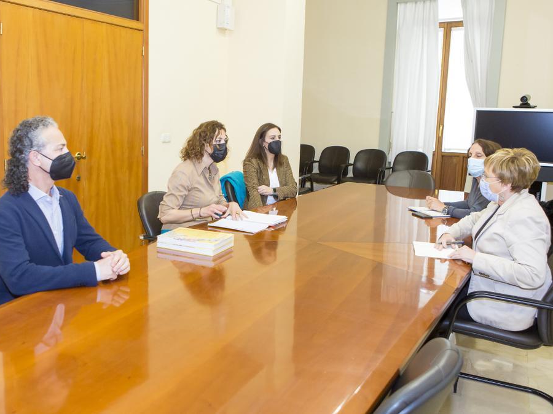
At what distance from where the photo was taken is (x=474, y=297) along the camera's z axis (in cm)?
246

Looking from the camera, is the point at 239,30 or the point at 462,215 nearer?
the point at 462,215

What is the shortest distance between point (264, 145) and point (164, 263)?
2.17 m

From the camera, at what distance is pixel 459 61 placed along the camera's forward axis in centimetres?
766

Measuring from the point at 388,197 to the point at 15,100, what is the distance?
2796 mm

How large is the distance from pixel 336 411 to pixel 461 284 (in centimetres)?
124

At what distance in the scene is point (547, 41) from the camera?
22.7ft

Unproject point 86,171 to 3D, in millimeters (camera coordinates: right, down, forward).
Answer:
(-1491, -280, 4341)

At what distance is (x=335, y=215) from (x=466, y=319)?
1.14 meters

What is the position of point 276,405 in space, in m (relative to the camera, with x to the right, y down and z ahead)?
(0.00, 0.45, 1.26)

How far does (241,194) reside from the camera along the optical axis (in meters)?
4.06

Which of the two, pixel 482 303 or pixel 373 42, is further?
pixel 373 42

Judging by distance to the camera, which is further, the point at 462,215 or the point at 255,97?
the point at 255,97

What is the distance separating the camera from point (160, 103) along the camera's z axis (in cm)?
498

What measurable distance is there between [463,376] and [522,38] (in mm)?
5400

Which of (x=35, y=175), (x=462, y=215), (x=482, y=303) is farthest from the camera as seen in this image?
(x=462, y=215)

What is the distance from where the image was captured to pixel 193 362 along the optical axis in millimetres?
1436

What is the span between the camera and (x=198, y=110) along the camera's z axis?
17.9 feet

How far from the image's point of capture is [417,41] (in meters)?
7.73

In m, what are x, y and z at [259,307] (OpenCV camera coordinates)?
(-0.06, 0.33, 1.86)

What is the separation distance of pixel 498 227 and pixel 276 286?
3.64ft

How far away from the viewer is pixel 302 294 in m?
2.02

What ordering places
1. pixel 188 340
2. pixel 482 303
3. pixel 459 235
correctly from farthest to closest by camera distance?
pixel 459 235, pixel 482 303, pixel 188 340
